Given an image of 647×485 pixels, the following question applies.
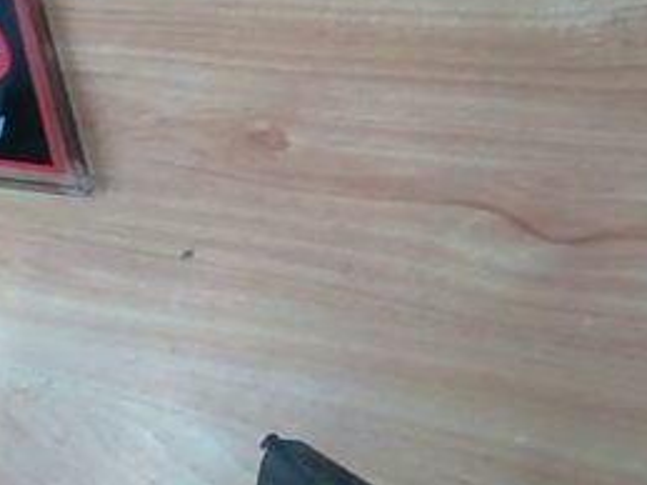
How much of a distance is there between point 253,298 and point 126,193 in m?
0.040

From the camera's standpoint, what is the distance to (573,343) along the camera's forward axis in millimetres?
210

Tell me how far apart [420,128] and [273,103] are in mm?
32

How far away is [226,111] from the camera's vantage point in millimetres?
239

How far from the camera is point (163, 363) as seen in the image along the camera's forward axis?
0.230m

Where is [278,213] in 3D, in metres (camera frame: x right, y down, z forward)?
(-0.010, -0.006, 0.231)

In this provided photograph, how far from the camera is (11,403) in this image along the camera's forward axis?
237 millimetres

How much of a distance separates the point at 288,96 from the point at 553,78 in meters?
0.051

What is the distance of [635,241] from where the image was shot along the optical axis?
212mm

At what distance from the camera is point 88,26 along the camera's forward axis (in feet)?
0.834

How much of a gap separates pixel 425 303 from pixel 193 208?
0.054 m

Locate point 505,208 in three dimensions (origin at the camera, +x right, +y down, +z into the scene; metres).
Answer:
(0.032, -0.006, 0.219)

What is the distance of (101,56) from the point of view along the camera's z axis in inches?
9.90

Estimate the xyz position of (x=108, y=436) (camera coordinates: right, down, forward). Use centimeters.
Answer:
(-4.6, 4.2, 22.9)

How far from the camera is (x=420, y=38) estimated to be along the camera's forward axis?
231 millimetres

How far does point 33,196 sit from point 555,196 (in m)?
0.113

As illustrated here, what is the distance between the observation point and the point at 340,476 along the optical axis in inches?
4.91

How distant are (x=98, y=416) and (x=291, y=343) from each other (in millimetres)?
46
